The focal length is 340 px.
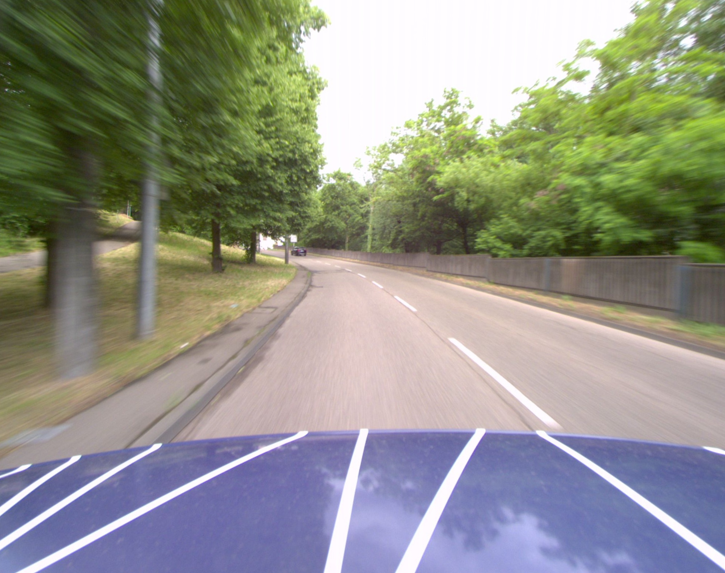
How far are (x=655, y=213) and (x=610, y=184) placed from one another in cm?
136

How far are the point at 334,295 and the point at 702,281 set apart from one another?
10.7 metres

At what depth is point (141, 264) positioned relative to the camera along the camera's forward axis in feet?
17.1

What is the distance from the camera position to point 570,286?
8.80 metres

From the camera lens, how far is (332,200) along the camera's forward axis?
56605 millimetres

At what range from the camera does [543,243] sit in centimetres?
1430

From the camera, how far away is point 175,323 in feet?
24.5

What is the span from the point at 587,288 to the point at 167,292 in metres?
12.2

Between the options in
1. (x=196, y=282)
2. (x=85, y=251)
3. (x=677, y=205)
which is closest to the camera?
(x=85, y=251)

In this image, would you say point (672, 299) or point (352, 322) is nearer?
point (672, 299)

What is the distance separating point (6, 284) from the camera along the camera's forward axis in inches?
409

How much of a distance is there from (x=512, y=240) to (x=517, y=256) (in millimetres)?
803

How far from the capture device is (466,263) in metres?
15.8

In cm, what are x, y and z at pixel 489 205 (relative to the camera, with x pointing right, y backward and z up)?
(644, -1711, 412)

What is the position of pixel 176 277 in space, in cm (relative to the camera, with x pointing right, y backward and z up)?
(-792, -1478, 41)

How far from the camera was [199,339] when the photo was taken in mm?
6321

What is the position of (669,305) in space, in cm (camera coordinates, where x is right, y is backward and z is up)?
(542, -611, -32)

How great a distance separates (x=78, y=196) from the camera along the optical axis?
3699 millimetres

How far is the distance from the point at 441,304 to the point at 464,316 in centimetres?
201

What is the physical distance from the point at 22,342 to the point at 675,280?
1093 cm

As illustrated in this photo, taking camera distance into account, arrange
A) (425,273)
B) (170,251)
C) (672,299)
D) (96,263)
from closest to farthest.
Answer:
(672,299), (96,263), (425,273), (170,251)

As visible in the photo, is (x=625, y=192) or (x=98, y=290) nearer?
(x=625, y=192)

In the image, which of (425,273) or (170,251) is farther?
(170,251)
